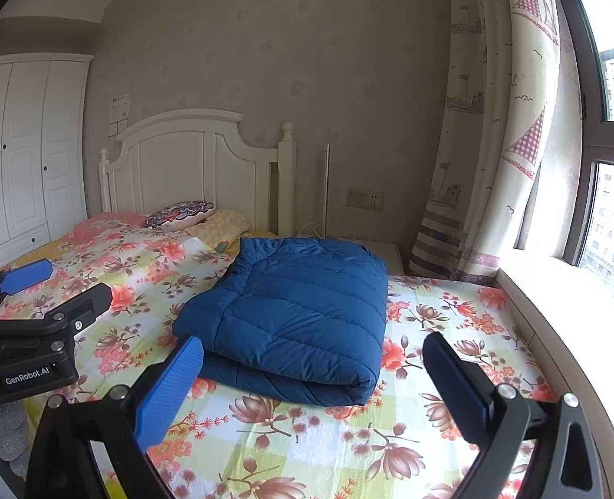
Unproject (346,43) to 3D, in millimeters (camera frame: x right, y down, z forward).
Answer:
(171, -947, 952)

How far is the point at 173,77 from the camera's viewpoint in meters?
1.20

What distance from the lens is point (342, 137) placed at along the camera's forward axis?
3.651ft

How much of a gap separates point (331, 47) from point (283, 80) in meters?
0.28

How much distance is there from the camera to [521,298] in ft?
1.37

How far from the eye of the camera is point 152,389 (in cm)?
6.6

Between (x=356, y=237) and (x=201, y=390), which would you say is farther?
(x=356, y=237)

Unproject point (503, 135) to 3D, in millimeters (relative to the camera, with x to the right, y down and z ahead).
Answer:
(432, -261, 439)

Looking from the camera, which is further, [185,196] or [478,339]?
[185,196]

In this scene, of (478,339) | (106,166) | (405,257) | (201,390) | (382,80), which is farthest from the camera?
(106,166)

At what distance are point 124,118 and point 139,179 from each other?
19.97 inches

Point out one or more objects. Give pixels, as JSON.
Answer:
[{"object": "bedside table", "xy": [383, 253]}]

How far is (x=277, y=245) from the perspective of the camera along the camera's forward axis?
461mm

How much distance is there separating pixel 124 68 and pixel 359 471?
231.9 centimetres

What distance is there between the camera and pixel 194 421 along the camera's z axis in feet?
0.82

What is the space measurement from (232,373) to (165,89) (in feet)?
5.41

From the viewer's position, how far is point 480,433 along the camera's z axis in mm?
54

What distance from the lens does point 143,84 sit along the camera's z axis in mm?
1263
